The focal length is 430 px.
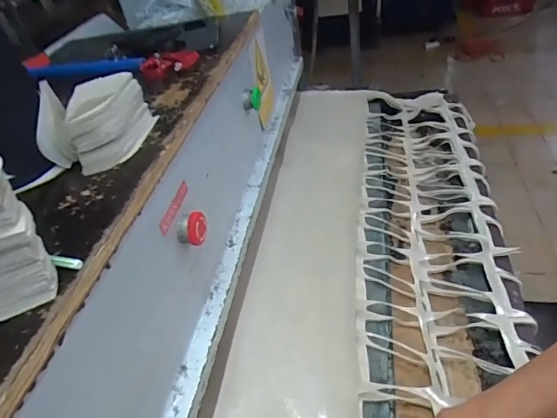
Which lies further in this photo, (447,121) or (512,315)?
(447,121)

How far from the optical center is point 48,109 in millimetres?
466

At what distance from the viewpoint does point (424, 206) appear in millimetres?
759

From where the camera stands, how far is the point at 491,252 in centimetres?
64.4

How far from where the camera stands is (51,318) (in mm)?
298

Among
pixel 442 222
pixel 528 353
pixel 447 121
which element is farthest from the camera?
pixel 447 121

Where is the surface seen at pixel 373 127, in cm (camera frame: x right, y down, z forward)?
(22.4, -19.3, 102.3)

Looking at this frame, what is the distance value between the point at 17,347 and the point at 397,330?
1.553 ft

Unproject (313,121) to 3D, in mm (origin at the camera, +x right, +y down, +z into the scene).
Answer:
(89, -226, 1116)

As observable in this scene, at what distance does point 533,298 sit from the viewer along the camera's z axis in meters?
1.780

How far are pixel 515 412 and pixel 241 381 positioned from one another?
315 millimetres

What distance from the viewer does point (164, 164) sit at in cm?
46.0

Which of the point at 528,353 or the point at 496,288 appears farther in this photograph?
the point at 496,288

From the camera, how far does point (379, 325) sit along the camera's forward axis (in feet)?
2.027

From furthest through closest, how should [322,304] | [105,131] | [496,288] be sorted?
[322,304], [496,288], [105,131]

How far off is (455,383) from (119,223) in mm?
445

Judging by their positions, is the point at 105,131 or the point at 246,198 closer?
the point at 105,131

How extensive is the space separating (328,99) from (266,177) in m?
0.469

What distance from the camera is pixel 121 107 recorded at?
46.4 cm

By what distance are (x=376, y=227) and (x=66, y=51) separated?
70.0 centimetres

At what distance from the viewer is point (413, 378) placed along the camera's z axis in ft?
1.836

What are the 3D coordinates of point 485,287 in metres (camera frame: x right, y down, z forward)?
(0.296, 0.112, 0.622)

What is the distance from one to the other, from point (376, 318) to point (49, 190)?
17.73 inches
